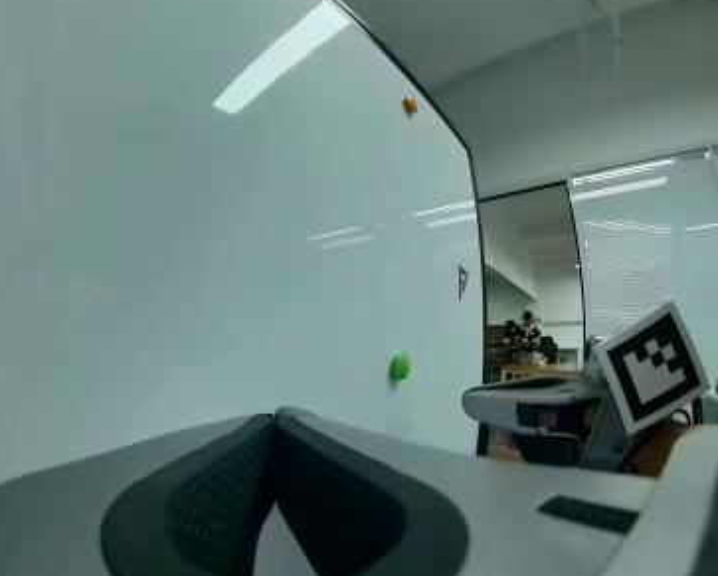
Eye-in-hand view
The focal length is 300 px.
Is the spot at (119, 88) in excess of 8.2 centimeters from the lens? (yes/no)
yes
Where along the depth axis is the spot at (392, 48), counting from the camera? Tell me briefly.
Somewhere near 208.4 centimeters.
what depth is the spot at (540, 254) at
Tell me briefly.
Looks like 303.4 centimeters.
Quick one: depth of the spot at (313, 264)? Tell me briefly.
About 22.4 centimeters.
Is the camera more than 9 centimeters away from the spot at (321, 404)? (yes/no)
yes
